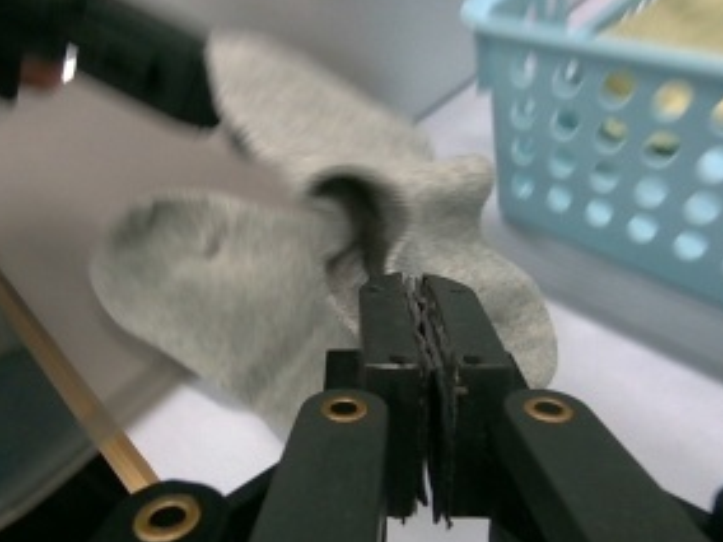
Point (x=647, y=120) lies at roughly 15.4 cm from the camera.
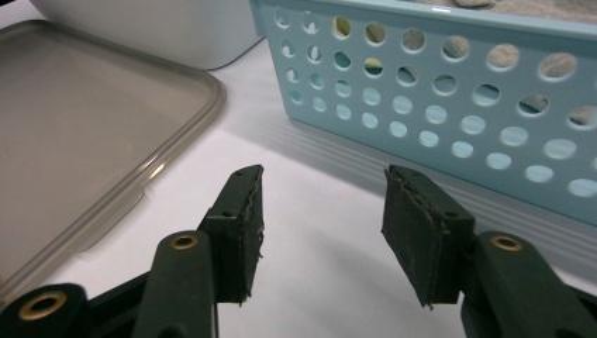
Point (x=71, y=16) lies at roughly 29.7 cm from the camera.
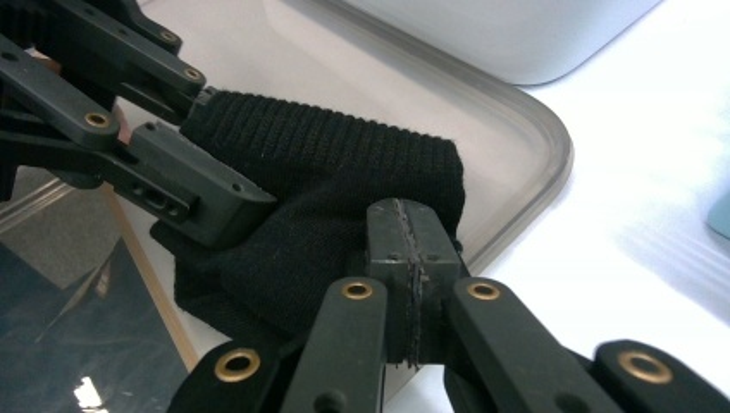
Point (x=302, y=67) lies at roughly 20.8 cm from the camera.
